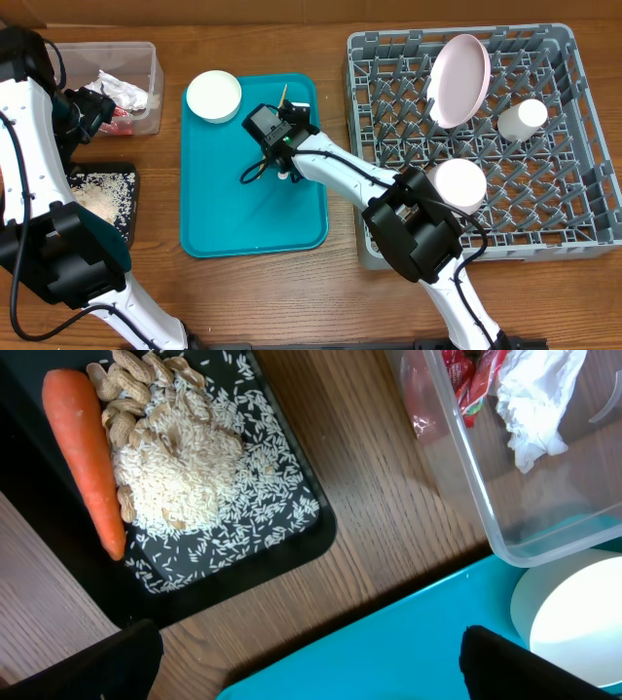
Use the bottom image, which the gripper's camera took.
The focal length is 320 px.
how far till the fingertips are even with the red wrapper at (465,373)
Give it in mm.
Approximately 156 mm
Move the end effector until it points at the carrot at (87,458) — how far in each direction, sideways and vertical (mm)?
Left 152 mm, up 20 mm
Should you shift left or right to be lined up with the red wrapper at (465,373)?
Right
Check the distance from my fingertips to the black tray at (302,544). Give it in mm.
Approximately 161 mm
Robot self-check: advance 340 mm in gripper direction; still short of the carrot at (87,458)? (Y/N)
N
